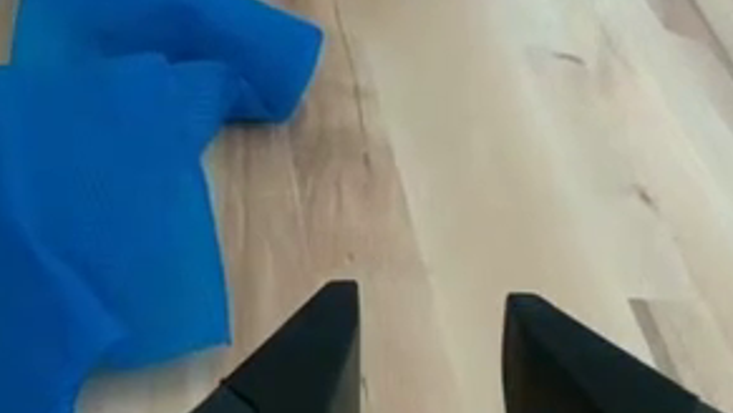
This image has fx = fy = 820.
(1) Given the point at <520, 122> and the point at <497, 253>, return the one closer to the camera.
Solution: The point at <497, 253>
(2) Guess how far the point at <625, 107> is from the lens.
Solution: 42.2 centimetres
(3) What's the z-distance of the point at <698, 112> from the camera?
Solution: 44.9 centimetres
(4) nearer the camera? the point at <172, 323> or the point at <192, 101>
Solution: The point at <172, 323>
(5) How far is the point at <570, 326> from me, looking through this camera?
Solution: 9.4 centimetres
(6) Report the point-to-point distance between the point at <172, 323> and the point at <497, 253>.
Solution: 13.4 centimetres
